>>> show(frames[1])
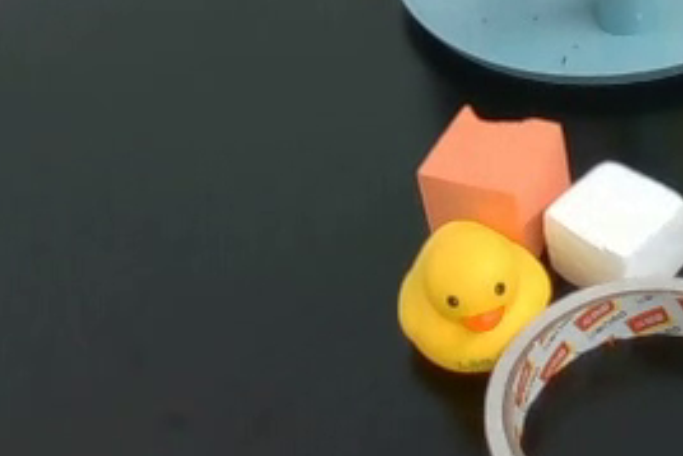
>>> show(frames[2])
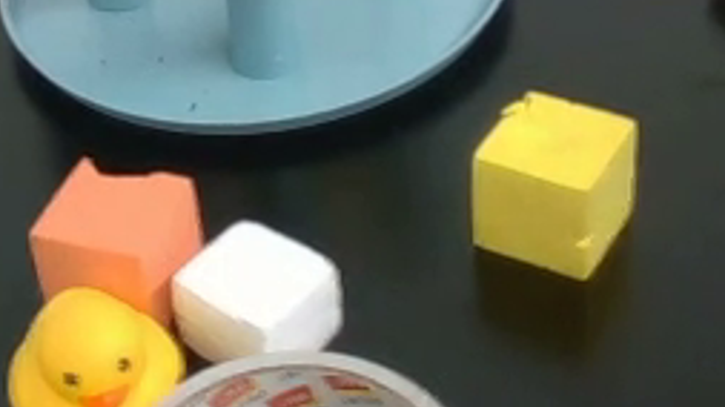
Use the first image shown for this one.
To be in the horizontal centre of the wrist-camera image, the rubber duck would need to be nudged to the left.
